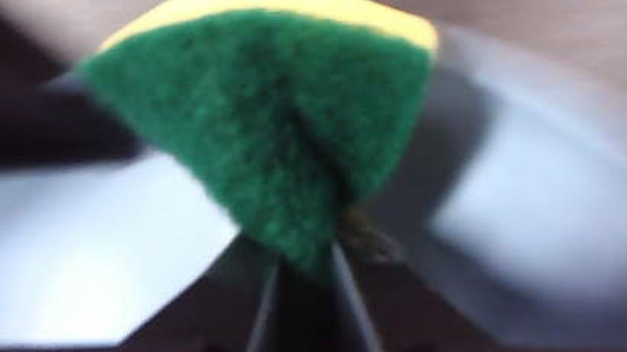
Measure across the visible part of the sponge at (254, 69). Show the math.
True span: about 5.0 cm
Edges: (160, 3), (395, 168)
Span in the image = sqrt((395 - 160)^2 + (168 - 3)^2) = 287 px
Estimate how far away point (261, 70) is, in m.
0.10
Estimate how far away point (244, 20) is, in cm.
10.4
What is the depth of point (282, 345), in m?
0.11
